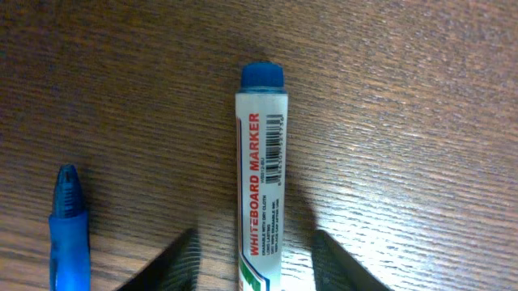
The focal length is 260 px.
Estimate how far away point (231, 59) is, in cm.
8.7
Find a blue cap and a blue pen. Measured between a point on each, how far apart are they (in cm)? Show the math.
Blue cap: pixel (261, 75), depth ≈ 7.4 cm
Blue pen: pixel (69, 271), depth ≈ 8.9 cm
Offset in the image plane ≈ 9.1 cm
Depth offset = 8.9 - 7.4 = 1.5 cm
Total distance = sqrt(offset in the image plane^2 + depth offset^2) = sqrt(9.1^2 + 1.5^2) = 9.2 cm
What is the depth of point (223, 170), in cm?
9.4
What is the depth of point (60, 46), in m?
0.09
